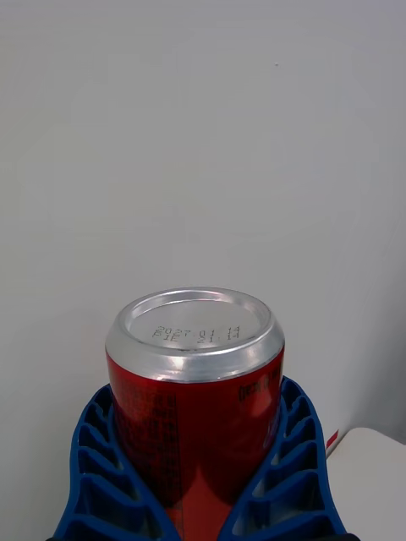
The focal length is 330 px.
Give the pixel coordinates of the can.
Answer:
[194,397]

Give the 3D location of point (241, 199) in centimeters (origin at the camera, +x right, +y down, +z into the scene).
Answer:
(3.3, -6.1, 27.8)

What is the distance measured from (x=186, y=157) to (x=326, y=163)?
193 mm

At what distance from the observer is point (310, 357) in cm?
43.3

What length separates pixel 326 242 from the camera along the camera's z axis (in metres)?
0.392

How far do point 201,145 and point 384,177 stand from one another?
34.3 cm

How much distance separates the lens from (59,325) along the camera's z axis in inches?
7.71

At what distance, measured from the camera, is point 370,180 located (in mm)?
435

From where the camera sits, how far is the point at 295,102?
29.8cm

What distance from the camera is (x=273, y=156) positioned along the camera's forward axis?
0.295m

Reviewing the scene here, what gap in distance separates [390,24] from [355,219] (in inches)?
8.70

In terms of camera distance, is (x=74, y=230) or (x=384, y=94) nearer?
(x=74, y=230)

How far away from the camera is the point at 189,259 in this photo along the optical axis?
0.831ft

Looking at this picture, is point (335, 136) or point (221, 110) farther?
point (335, 136)

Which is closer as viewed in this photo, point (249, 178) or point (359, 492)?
point (249, 178)

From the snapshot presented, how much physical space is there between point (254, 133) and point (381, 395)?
2.158 ft

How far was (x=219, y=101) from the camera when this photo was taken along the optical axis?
0.793ft

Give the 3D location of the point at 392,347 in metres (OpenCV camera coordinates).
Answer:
(0.389, 0.152, 0.671)
